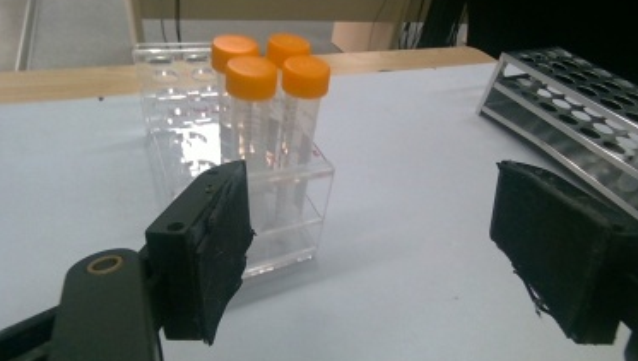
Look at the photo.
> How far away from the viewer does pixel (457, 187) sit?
31.1 cm
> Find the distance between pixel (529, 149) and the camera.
37.3 cm
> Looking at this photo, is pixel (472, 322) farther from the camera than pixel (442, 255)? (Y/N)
N
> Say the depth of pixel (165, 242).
6.7 cm
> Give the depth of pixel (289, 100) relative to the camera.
16.4 cm
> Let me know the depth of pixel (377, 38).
185.4 cm
